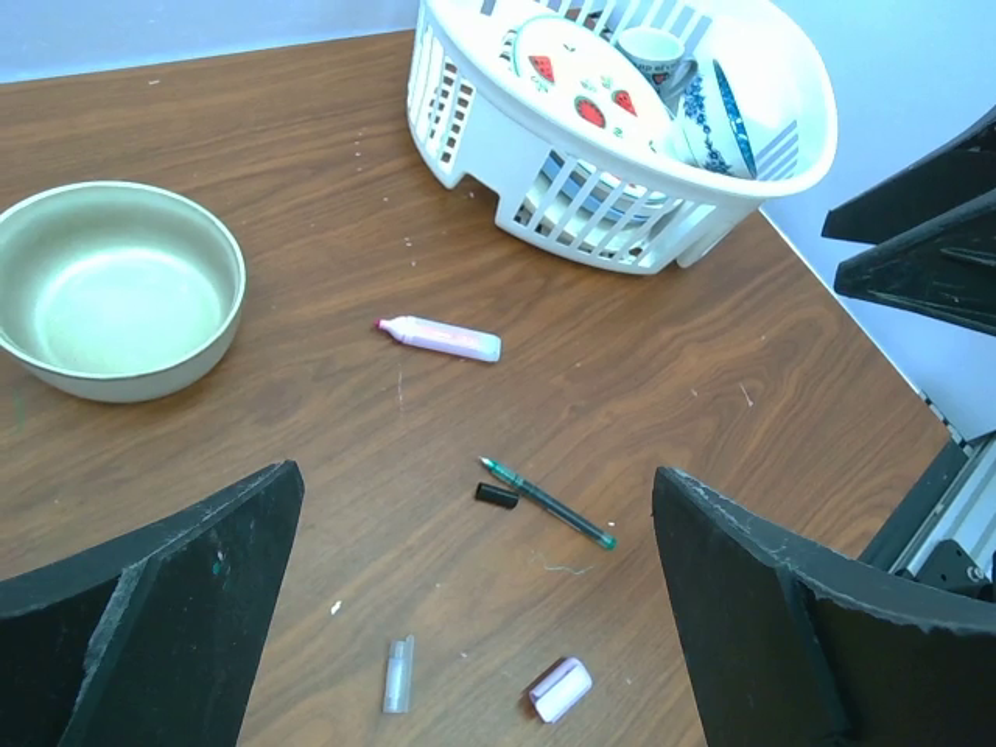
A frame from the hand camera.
Q: Which way to the pink cap located at [565, 685] from the tool tip, left or right?
A: right
Q: What lateral offset do the fingertips have to make up to be aligned with the pink marker located at [433, 335]? No need to be exact.
A: 48 mm to the left
Q: Q: lateral offset of the green-tipped pen located at [500, 470] from the end effector's fingertips. No need to be exact.
A: 4 mm to the right
